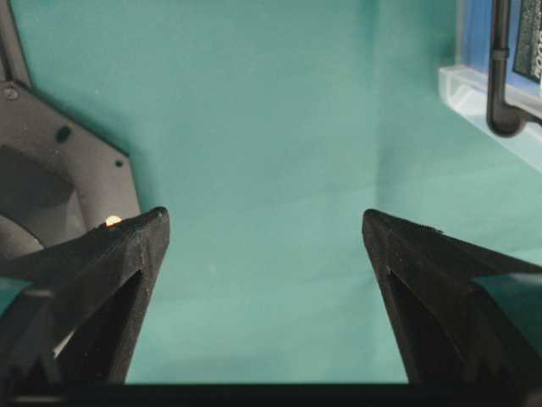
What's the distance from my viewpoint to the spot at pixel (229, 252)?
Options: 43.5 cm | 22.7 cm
43.5 cm
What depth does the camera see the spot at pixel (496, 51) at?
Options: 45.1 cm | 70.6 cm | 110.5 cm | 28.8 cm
28.8 cm
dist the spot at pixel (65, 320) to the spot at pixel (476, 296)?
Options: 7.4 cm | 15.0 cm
7.4 cm
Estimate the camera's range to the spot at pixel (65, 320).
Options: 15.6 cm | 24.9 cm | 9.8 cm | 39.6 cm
9.8 cm
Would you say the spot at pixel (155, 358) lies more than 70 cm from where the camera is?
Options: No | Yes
No
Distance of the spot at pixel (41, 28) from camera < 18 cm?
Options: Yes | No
No
